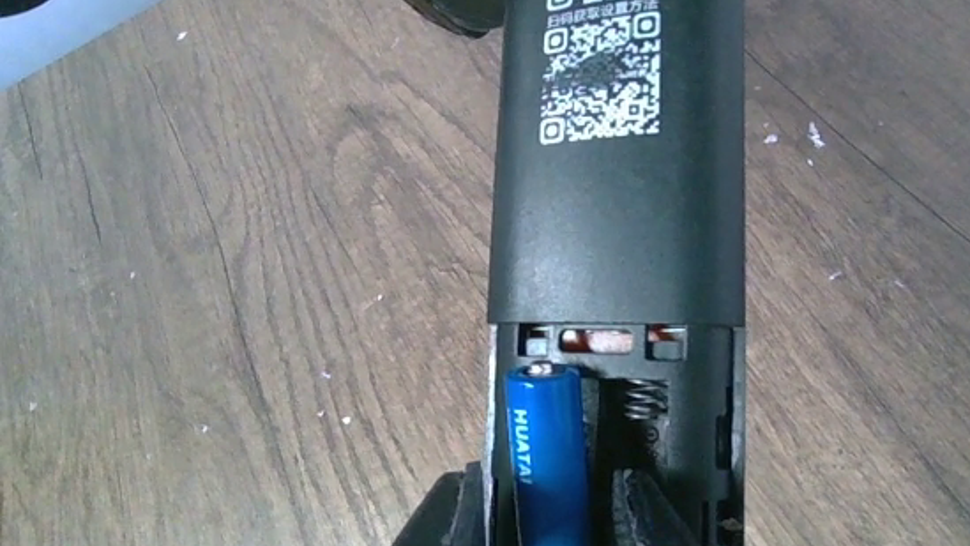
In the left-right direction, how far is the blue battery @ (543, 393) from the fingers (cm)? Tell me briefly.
0.4 cm to the left, roughly.
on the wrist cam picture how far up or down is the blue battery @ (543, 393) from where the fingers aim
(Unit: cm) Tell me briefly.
2.2 cm up in the tool frame.
